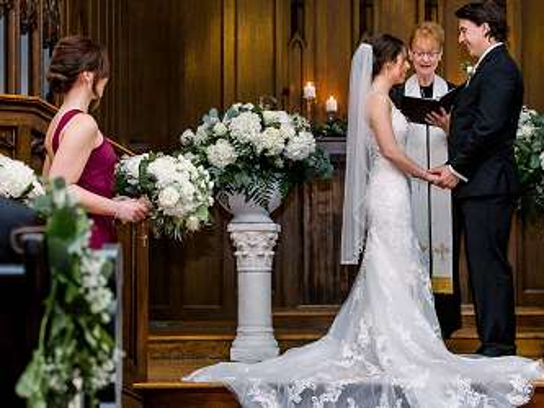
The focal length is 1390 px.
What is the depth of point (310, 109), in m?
10.016
